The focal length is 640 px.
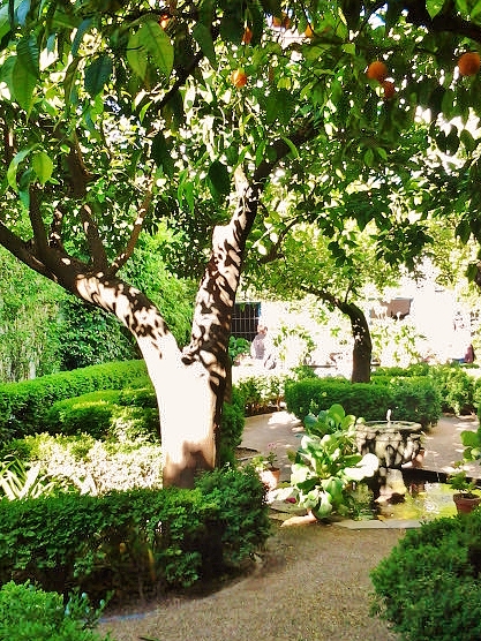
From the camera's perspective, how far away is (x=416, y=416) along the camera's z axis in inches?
491

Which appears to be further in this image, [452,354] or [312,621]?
[452,354]

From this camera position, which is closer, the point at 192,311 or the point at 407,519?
the point at 407,519

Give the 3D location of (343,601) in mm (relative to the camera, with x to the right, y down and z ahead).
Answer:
(739, 2024, 4618)

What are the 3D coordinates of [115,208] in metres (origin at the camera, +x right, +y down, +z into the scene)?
(-1.39, -1.25, 7.16)

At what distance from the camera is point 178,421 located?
220 inches

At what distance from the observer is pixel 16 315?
33.1ft

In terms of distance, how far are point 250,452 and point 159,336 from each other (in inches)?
222

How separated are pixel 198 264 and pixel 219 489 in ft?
12.3

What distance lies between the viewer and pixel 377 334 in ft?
52.9

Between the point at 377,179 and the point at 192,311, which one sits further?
the point at 192,311

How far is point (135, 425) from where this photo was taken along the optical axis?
8142 mm

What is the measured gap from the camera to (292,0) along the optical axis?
89.3 inches

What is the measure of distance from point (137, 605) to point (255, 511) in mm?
1171

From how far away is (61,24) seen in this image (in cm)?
121

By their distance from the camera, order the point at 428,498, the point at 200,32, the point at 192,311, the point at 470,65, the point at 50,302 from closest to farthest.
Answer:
the point at 200,32 < the point at 470,65 < the point at 428,498 < the point at 50,302 < the point at 192,311

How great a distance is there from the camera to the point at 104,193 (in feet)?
17.3

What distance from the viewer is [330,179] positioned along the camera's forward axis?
579cm

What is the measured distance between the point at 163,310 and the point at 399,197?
894cm

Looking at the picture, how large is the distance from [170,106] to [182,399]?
4.07m

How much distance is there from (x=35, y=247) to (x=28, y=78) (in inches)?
197

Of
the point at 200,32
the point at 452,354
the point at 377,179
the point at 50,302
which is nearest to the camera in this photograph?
the point at 200,32

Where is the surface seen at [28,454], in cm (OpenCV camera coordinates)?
(-218, 138, 658)
